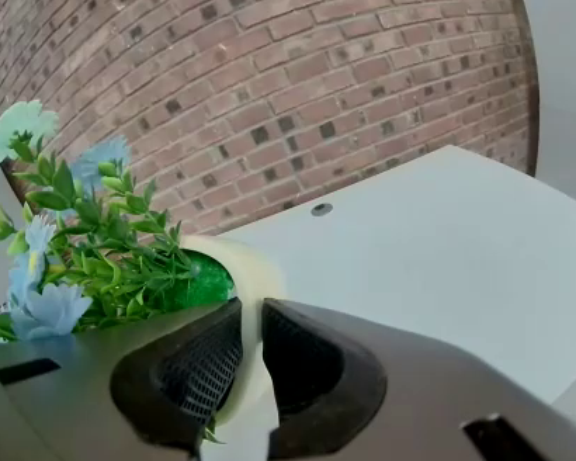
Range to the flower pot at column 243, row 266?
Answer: 0.119 m
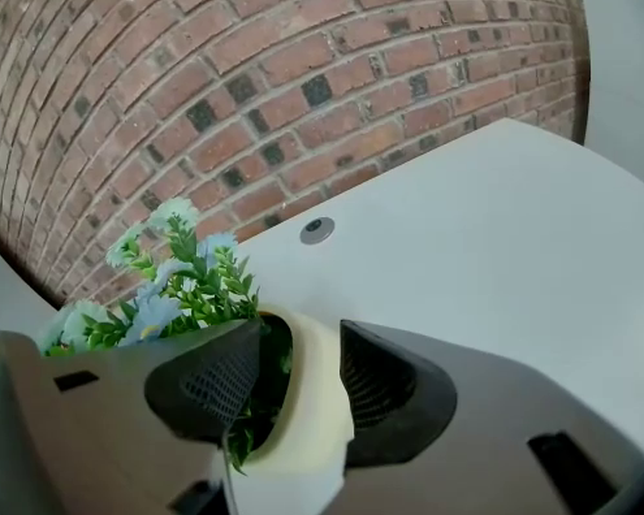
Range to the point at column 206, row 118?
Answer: 0.230 m
